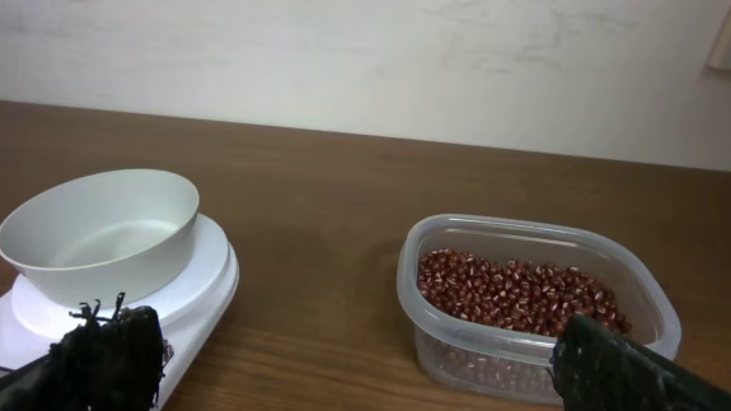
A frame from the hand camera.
side-to-side offset of the scale located at (26, 322) from fingertips
Measure in meters. Answer: 0.218 left
Tell me if the bowl located at (95, 239) is further right than the fingers. Answer: nope
